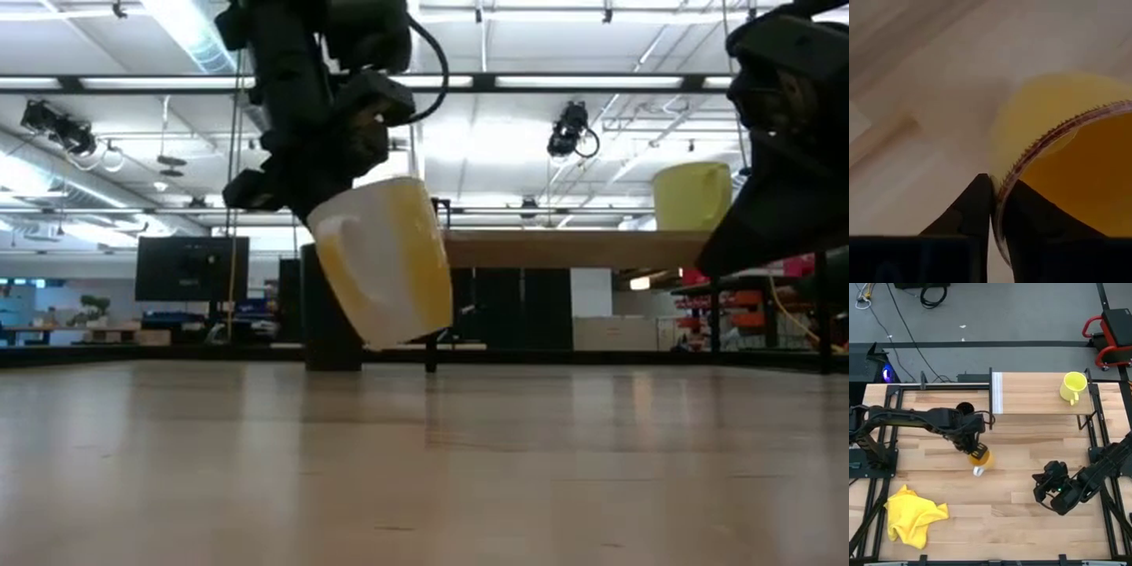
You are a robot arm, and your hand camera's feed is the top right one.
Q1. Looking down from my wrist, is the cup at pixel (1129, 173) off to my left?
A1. no

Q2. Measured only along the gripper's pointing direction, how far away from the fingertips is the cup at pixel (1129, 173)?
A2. 2 centimeters

